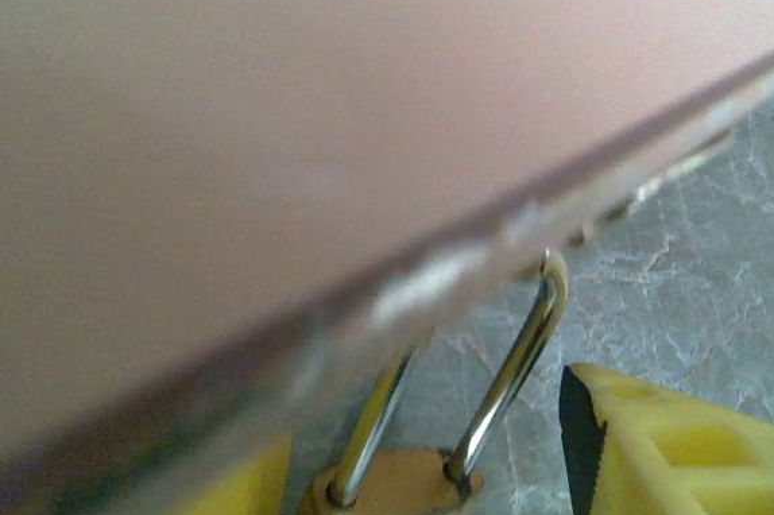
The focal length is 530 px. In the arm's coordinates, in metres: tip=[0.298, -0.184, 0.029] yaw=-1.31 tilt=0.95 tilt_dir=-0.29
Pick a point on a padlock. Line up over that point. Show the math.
Padlock: pixel (391, 487)
Going straight down, the gripper lands at: (375, 391)
Error right in the image ≈ -0.008 m (as if seen from straight overhead; perspective puts the point's pixel right of the landing spot)
Error up in the image ≈ -0.013 m
Image right, in the arm's axes = (cos(yaw), sin(yaw)) = (cos(-1.31), sin(-1.31)) = (0.258, -0.966)
Image up, in the arm's axes = (-sin(yaw), cos(yaw)) = (0.966, 0.258)
Move = error right × image right + error up × image up = -0.008 × (0.258, -0.966) + (-0.013) × (0.966, 0.258) = (-0.015, 0.004) m
Target = tip + move = (0.298, -0.184) + (-0.015, 0.004) = (0.283, -0.180) m
Length of the move = √((-0.015)² + 0.004²) = 0.016 m
Already lined up (within 0.02 m)? 0.016 < 0.02, so yes
